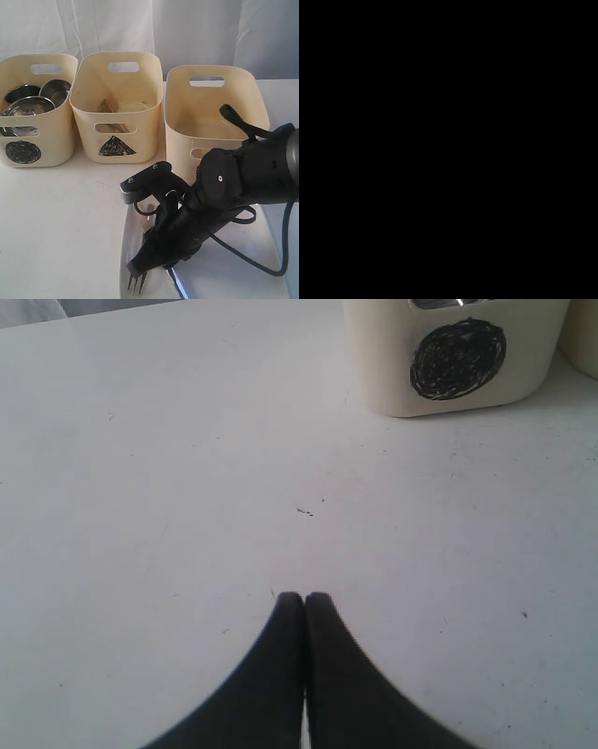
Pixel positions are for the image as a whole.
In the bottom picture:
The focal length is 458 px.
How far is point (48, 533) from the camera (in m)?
0.344
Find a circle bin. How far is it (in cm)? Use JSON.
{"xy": [374, 365], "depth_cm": 34.4}
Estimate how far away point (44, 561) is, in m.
0.324
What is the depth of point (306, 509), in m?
0.321
